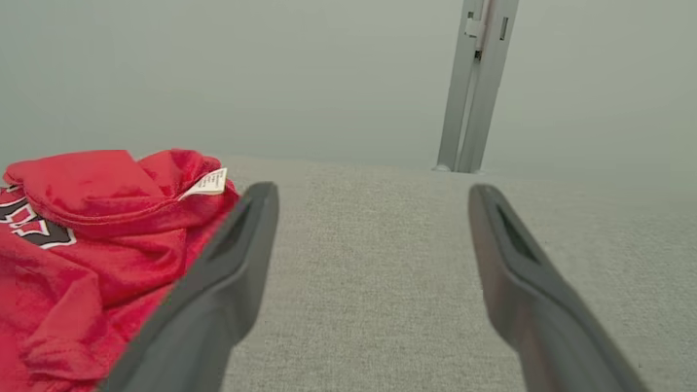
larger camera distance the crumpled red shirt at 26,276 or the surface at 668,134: The surface at 668,134
